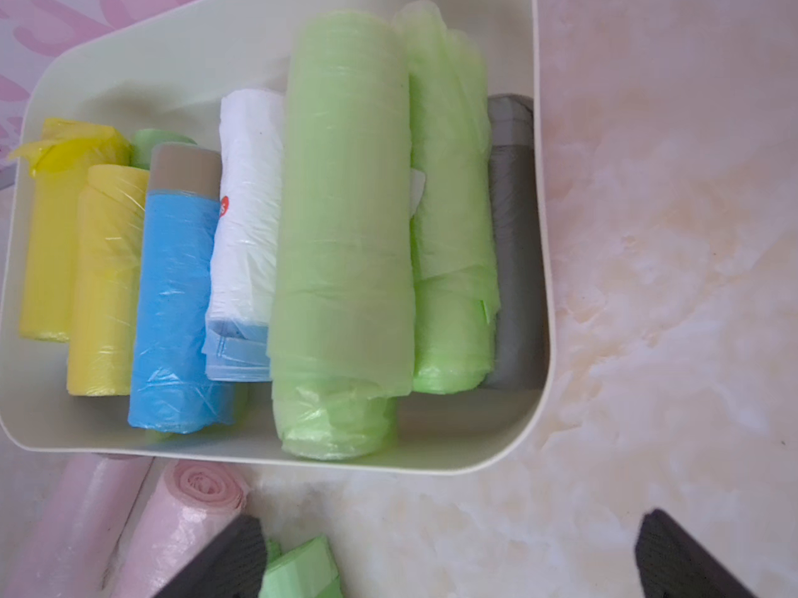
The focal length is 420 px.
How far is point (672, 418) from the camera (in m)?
0.223
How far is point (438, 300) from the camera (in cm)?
17.6
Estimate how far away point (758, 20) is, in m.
0.234
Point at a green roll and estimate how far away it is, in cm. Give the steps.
Position in the image: (449, 91)
Edges: (438, 9), (458, 391)
Size in pixels = sqrt((458 - 438)**2 + (391 - 9)**2) = 383 px
Actual size ~ 16.1 cm
Distance = focal length * actual size / size in pixels = 420 * 16.1 / 383 = 17.7 cm
